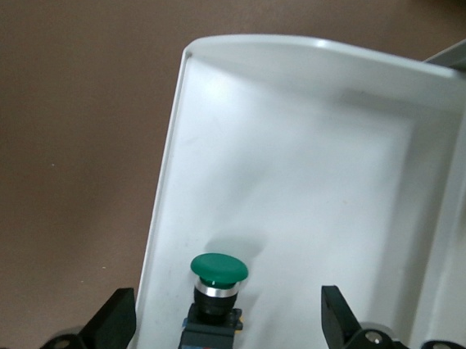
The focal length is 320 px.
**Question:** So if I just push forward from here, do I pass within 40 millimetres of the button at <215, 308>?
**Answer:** yes

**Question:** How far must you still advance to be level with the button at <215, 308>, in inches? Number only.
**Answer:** 1.3

